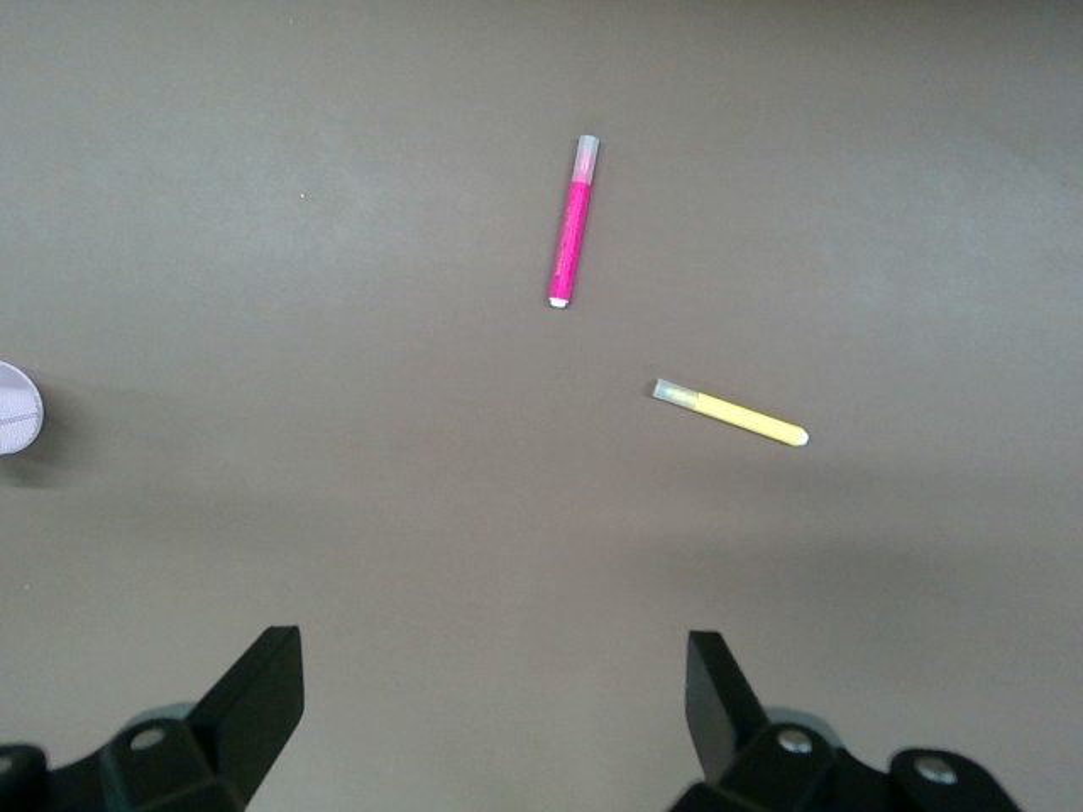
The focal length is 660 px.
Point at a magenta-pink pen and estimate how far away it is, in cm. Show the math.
Location: (577, 207)
Edges: (558, 307), (590, 136)
Size in pixels = sqrt((590 - 558)^2 + (307 - 136)^2) = 174 px
Physical size: about 13.5 cm
Distance from the camera = focal length * physical size / size in pixels = 660 * 13.5 / 174 = 51.2 cm
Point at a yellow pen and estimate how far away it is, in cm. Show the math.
Location: (769, 427)
Edges: (656, 388), (808, 440)
Size in pixels = sqrt((808 - 656)^2 + (440 - 388)^2) = 161 px
Physical size: about 13.4 cm
Distance from the camera = focal length * physical size / size in pixels = 660 * 13.4 / 161 = 54.9 cm
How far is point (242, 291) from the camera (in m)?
0.543
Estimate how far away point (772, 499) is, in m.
0.557
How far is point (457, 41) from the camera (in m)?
0.509
